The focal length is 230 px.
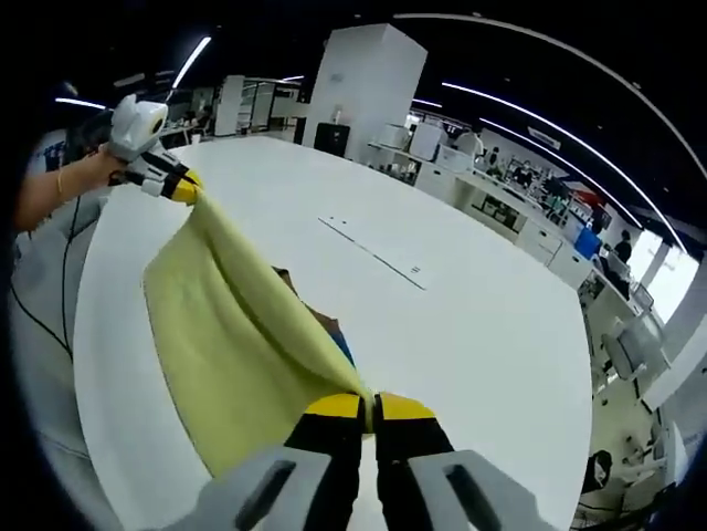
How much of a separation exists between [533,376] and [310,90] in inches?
143.49

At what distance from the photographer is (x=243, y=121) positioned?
4.357 metres

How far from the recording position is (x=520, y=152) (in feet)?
14.589

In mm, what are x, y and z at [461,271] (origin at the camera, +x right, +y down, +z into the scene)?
(208, -26, 480)

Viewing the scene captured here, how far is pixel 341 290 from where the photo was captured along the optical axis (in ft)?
1.134

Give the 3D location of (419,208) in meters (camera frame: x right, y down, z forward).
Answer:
(0.179, -0.250, 0.738)

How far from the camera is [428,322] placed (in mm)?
335

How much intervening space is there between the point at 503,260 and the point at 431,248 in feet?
0.871

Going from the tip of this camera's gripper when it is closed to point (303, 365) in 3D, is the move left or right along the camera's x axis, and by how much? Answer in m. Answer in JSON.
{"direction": "left", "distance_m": 0.049}

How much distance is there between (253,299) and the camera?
153mm

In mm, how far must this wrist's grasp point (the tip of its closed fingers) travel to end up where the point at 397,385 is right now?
133

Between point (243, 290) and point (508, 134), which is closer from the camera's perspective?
point (243, 290)

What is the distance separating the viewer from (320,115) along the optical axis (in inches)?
95.64

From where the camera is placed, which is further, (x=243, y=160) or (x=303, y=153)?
(x=303, y=153)

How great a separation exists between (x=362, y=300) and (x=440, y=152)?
2215mm

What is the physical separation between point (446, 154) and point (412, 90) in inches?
61.86

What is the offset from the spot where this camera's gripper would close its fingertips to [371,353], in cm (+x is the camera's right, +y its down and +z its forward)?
(-0.4, 2.8, 14.4)

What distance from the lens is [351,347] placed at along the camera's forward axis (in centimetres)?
27.1

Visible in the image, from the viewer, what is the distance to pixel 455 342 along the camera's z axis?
317mm

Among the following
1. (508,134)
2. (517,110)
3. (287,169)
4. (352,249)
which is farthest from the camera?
(508,134)

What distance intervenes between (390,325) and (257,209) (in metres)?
0.404

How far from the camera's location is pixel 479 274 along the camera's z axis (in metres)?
0.495

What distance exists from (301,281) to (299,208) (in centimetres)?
27.0

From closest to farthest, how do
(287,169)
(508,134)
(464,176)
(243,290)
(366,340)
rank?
(243,290) → (366,340) → (287,169) → (464,176) → (508,134)

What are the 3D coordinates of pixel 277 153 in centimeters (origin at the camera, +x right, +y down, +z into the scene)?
(-45.5, -67.5, 101.3)

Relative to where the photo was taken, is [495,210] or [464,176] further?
[495,210]

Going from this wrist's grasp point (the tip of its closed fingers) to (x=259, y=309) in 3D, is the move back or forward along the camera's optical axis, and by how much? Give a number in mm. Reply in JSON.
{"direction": "forward", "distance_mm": 23}
